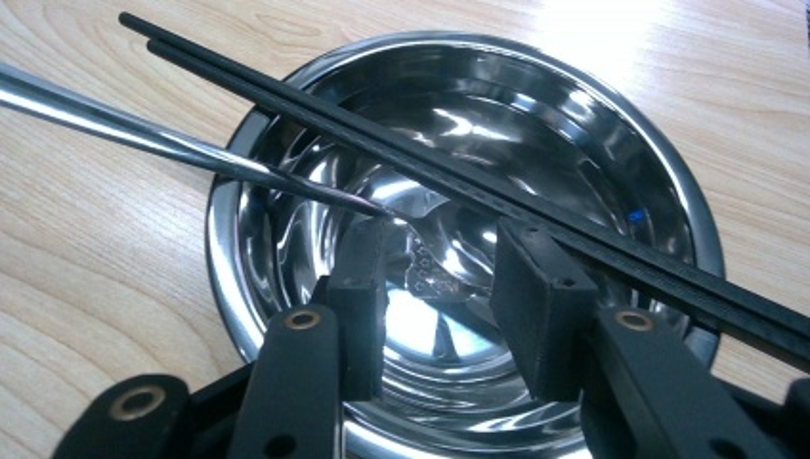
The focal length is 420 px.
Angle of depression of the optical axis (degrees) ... 61 deg
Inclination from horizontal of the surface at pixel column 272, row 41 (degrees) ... 0 deg
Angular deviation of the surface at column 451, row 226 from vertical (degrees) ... 62 deg
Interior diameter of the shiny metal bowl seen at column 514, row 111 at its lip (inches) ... 4.8 inches
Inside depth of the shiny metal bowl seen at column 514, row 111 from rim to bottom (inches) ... 1.7 inches
